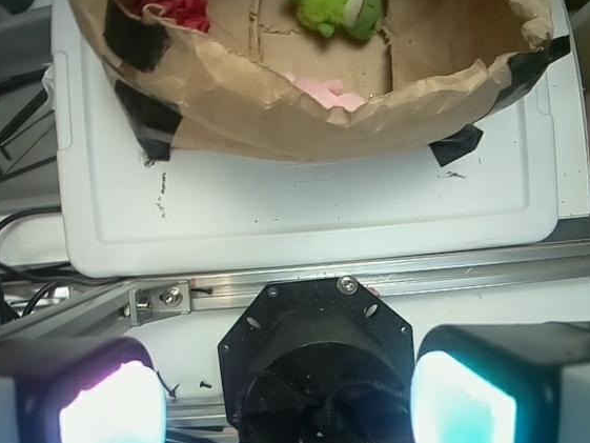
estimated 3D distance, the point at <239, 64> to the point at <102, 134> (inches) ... 7
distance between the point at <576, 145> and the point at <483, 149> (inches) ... 3
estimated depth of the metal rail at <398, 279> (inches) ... 11
